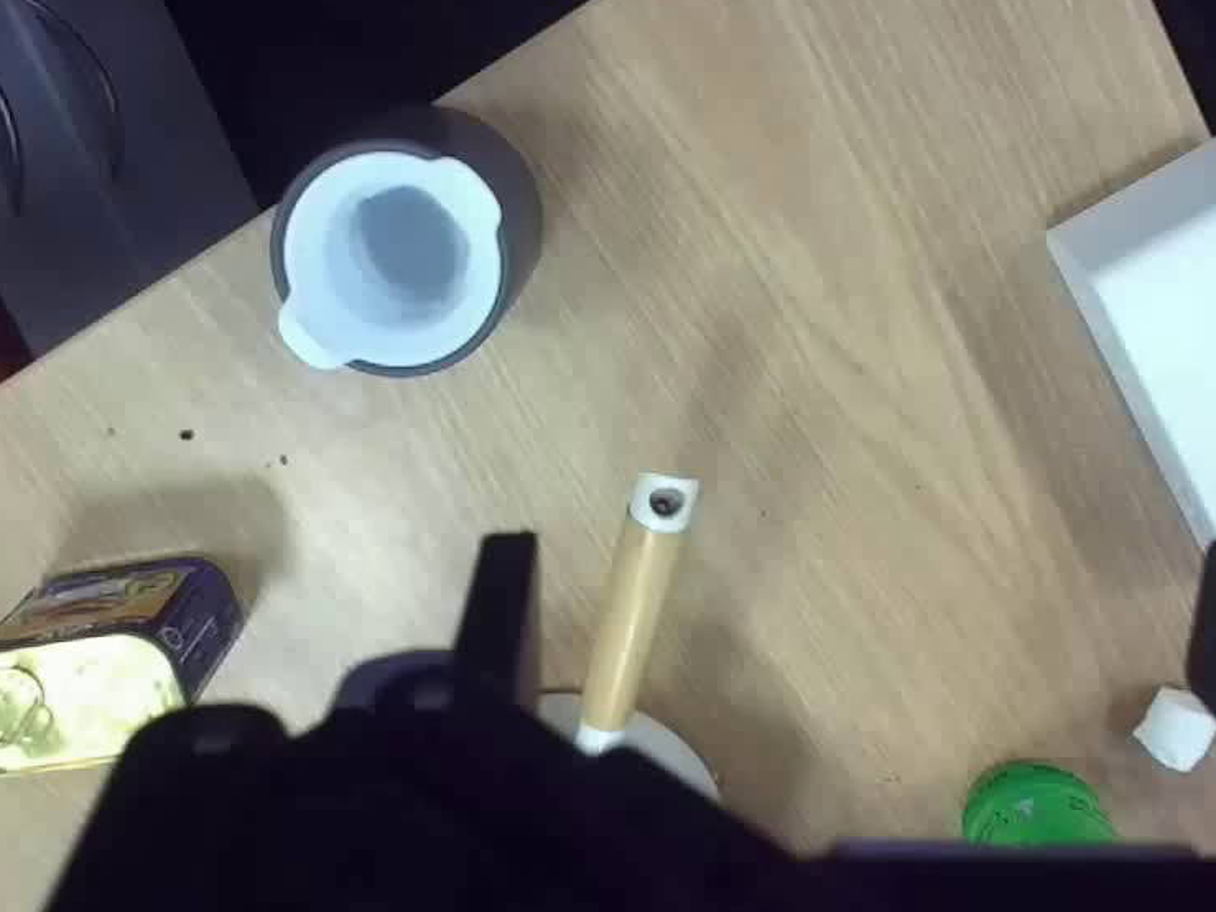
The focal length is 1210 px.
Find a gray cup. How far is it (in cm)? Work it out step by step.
Position in the image: (407, 224)
Endpoints: (394, 112), (419, 375)
Span in pixels = √((419 - 394)² + (375 - 112)²) = 264 px
Real span ≈ 9.8 cm
Distance = focal length · real span / span in pixels = 1210 · 9.8 / 264 = 44.9 cm
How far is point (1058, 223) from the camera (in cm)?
50.8
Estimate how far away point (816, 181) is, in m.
0.50
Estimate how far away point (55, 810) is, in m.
0.62
